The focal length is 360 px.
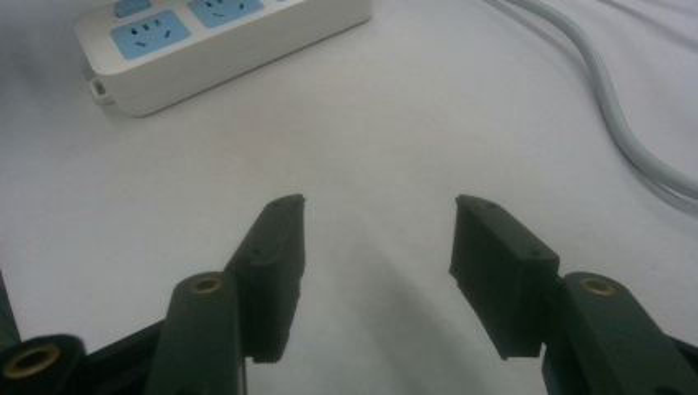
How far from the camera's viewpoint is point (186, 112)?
19.3 cm

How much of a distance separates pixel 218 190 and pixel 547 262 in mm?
139

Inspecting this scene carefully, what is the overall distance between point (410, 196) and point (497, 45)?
0.403 ft

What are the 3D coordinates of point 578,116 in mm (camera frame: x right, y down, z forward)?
(117, -41, 181)

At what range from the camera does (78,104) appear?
201mm

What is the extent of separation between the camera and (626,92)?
0.618 feet

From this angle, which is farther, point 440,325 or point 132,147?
point 132,147

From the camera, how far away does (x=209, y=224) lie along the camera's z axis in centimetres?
15.5

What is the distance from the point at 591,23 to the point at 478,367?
223 mm

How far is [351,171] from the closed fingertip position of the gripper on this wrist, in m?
0.06

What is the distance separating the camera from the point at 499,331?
0.08 metres

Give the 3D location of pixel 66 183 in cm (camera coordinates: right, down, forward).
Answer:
(-13.5, -0.7, 17.1)

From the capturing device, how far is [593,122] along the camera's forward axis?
0.18 metres

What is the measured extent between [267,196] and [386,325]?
2.98 inches

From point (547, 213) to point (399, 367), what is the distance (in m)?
0.09

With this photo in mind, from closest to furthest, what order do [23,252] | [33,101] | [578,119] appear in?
[23,252] < [578,119] < [33,101]

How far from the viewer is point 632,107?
18.2 centimetres

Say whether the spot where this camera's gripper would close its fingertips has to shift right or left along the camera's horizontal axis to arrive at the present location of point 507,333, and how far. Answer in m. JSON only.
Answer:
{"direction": "right", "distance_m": 0.024}

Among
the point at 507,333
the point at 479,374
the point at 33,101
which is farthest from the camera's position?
the point at 33,101

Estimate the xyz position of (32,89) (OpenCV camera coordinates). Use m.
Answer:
(-0.187, -0.063, 0.210)

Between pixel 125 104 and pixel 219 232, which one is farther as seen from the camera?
pixel 125 104

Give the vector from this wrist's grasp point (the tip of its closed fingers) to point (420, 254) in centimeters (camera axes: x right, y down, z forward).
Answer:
(2.0, 1.6, 3.1)

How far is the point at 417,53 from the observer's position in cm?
21.3

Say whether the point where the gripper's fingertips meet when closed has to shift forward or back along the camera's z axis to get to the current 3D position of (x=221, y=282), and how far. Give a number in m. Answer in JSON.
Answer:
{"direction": "back", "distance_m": 0.046}

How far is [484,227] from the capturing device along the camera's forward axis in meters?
0.08

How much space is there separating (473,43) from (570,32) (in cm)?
5.7

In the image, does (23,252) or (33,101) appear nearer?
(23,252)
